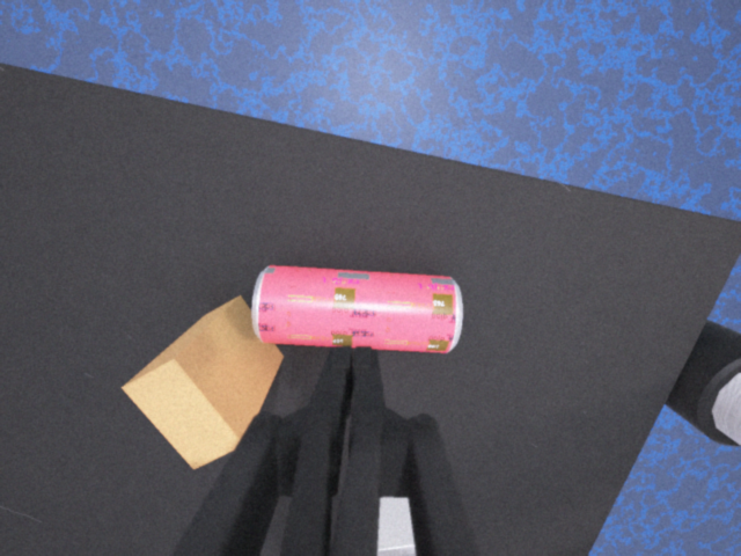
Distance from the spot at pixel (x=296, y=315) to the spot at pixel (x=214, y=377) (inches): 2.2
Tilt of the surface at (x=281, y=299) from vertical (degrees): 62
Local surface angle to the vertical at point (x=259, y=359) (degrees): 0
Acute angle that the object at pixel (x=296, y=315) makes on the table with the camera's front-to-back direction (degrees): 83
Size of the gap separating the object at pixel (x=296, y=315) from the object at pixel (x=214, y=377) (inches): 0.4
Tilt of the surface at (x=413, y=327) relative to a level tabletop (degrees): 0
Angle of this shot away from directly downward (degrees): 16
